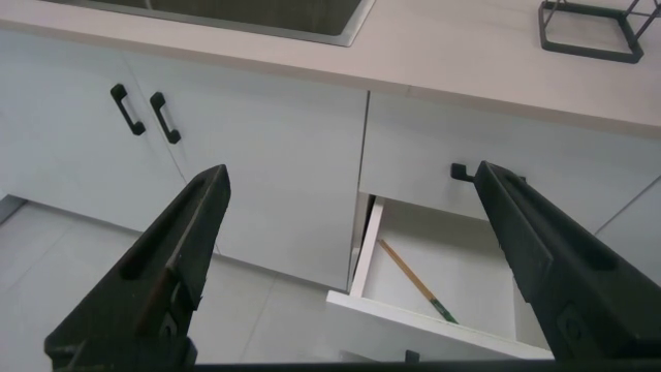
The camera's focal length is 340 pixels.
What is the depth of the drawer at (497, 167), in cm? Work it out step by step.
Physical size: about 35.1 cm
Edges: (364, 144), (640, 192)
Apparent size = sqrt((640 - 364)^2 + (192 - 144)^2) = 280 px
Depth = focal length * physical size / apparent size = 340 * 35.1 / 280 = 42.6 cm
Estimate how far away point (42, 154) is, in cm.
78.9
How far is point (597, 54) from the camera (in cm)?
42.4
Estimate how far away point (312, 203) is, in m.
0.63
